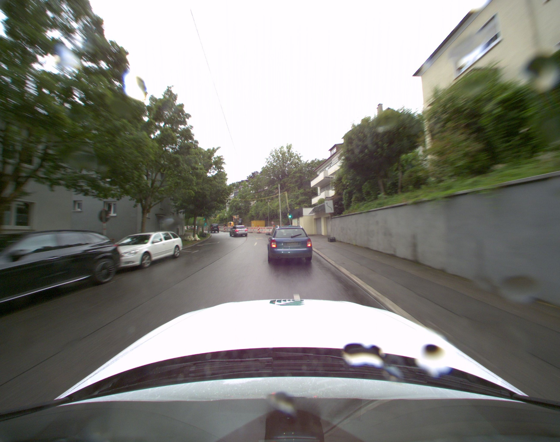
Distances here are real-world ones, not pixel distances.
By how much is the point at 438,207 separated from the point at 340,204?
11069 mm

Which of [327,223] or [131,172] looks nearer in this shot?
[131,172]

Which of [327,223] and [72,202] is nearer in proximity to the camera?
[72,202]

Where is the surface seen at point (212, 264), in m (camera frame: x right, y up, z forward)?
(-2.78, -1.70, 8.16)

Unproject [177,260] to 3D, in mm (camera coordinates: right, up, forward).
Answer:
(-4937, -1890, 9747)

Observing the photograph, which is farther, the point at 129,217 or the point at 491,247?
the point at 129,217

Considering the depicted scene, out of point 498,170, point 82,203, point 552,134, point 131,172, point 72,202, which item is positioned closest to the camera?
point 552,134

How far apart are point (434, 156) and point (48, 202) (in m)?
17.3

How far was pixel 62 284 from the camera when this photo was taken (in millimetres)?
5016

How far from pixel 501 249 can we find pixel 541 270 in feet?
2.21

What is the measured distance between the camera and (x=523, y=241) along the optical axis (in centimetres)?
370

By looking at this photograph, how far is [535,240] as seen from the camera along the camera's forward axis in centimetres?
352

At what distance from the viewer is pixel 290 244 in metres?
7.18

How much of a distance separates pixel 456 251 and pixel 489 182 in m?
1.72

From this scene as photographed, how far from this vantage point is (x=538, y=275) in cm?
346

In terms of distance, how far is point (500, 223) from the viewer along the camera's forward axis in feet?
13.5

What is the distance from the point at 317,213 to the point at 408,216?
58.4 feet

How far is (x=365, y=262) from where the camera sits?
706 centimetres

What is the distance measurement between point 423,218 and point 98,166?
13717mm

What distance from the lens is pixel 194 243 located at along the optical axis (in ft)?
66.2

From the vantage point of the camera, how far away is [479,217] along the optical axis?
178 inches

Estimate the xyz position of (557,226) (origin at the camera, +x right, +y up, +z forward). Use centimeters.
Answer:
(422, -11, 324)

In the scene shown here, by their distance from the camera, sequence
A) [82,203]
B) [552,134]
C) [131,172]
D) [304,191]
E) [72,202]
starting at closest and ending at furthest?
1. [552,134]
2. [131,172]
3. [72,202]
4. [82,203]
5. [304,191]
